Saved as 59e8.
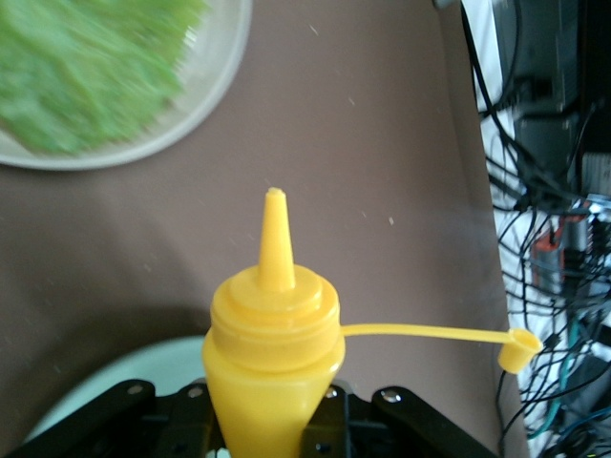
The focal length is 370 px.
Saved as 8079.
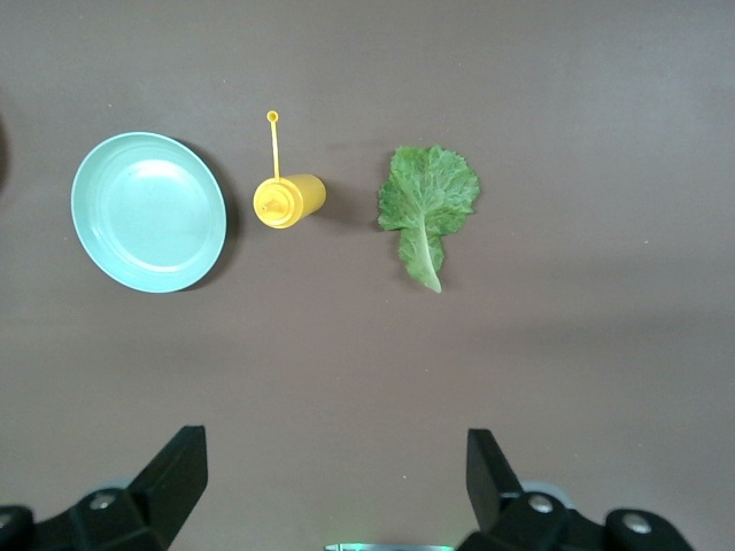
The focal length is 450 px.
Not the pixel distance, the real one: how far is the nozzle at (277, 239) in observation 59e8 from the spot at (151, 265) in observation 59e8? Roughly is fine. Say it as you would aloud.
one hundred seventy-five millimetres

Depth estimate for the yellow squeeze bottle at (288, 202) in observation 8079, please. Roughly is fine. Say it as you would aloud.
four hundred four millimetres

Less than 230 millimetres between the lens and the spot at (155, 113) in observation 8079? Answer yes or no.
no

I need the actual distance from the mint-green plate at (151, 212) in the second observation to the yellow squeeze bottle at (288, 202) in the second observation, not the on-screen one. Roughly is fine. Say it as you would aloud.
two hundred sixty-one millimetres

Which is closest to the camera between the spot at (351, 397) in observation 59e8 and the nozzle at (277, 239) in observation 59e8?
the nozzle at (277, 239) in observation 59e8

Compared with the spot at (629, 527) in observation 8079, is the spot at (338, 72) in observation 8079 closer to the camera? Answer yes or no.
no

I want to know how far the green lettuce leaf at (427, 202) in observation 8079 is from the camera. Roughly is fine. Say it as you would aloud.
five hundred twenty-three millimetres

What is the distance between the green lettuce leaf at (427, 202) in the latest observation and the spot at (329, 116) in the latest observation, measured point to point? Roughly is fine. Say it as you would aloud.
one hundred fifty-six millimetres

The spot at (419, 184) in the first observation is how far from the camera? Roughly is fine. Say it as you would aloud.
three hundred sixty-seven millimetres

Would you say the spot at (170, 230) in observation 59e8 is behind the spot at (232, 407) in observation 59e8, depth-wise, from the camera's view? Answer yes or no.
yes

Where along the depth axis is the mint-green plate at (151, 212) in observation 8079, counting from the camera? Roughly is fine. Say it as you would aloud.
five hundred sixty-four millimetres

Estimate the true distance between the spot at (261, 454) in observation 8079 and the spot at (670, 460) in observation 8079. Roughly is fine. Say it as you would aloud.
five hundred seventy-one millimetres

